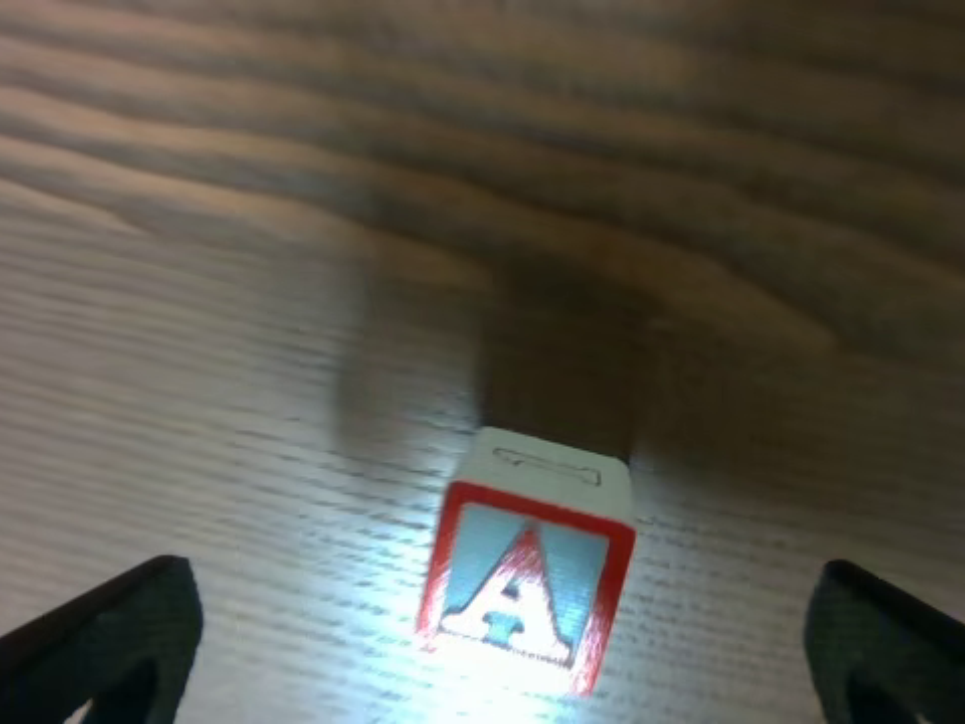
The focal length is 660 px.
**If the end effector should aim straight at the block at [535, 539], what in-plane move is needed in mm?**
Right 7 millimetres and up 6 millimetres

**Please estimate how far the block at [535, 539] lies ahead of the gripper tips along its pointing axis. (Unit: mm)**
5 millimetres

